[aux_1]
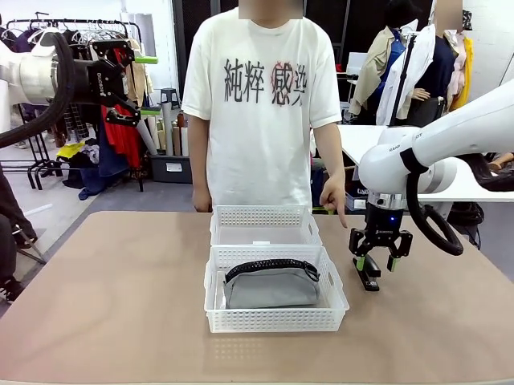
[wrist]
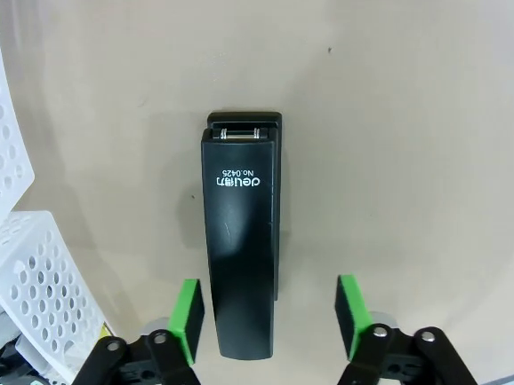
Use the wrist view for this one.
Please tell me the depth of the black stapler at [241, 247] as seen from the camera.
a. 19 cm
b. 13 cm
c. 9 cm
b
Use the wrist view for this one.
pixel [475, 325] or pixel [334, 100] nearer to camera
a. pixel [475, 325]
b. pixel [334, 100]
b
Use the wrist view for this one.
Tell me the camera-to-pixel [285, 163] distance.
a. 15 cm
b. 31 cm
a
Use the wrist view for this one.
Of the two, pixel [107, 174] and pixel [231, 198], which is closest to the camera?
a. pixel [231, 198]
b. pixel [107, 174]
a
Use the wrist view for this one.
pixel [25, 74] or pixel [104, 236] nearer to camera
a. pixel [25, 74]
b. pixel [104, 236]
a
